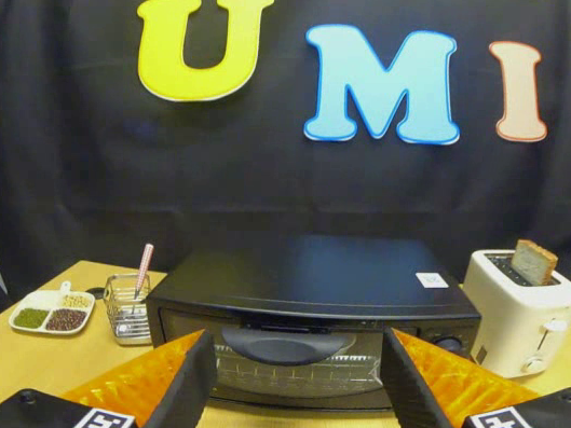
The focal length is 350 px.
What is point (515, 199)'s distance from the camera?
78.9 centimetres

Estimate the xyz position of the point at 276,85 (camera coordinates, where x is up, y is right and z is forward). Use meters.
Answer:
(0.317, -0.021, 0.706)

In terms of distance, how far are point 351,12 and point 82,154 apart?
29.42 inches

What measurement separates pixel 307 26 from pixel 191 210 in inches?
21.60

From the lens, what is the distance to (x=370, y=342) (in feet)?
0.954

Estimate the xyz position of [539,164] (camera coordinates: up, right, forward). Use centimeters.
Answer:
(14.6, 69.8, 76.3)

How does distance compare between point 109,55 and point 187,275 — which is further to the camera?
point 109,55

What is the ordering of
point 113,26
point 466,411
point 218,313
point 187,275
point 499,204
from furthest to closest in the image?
point 499,204 → point 113,26 → point 187,275 → point 218,313 → point 466,411

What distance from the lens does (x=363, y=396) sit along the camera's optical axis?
0.316m

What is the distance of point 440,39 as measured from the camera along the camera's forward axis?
2.213 feet

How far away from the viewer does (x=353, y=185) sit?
769 mm

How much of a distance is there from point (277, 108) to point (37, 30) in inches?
29.42

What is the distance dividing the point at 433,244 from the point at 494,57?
0.586 meters

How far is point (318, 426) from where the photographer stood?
0.310 metres

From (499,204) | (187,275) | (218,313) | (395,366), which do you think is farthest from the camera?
(499,204)

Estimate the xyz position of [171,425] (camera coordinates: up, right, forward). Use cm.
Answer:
(-7.6, -3.7, 8.4)

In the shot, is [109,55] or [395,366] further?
[109,55]

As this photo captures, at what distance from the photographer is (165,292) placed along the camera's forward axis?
31.3cm

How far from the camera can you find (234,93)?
2.322ft

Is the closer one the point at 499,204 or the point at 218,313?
the point at 218,313

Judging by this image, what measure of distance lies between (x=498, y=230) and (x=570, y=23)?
2.629 ft

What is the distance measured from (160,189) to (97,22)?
0.527 metres

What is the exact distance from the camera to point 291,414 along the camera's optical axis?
0.329 metres
